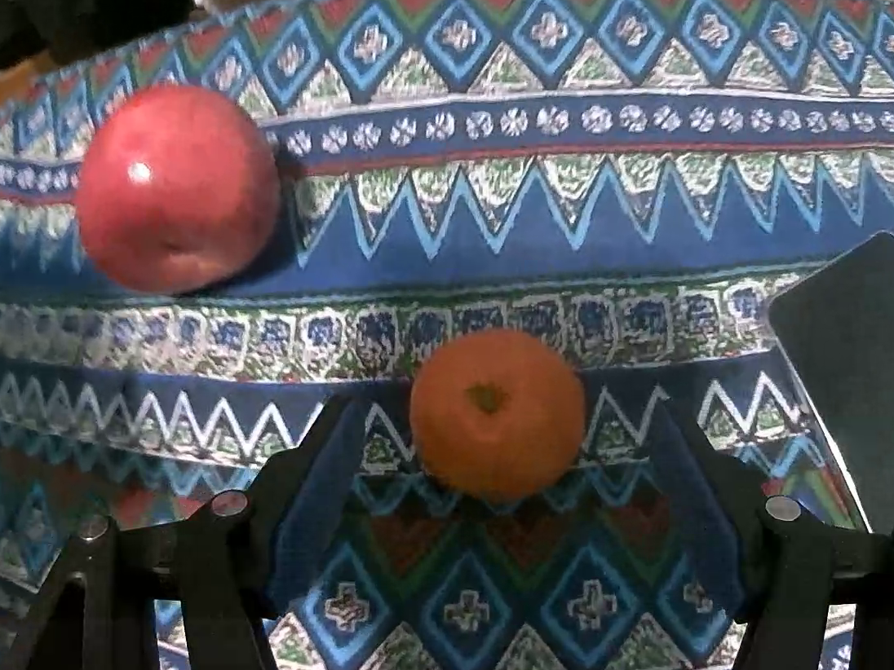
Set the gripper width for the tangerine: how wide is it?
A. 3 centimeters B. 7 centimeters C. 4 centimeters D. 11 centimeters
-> C
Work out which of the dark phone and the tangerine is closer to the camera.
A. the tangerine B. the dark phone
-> A
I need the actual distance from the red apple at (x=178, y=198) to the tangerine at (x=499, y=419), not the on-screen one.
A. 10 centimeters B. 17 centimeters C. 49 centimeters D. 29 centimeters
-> A
